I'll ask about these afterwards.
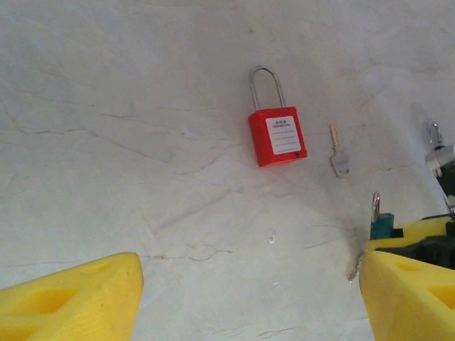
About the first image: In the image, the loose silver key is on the right.
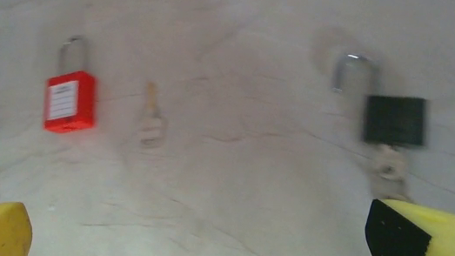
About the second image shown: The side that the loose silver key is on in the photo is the left.
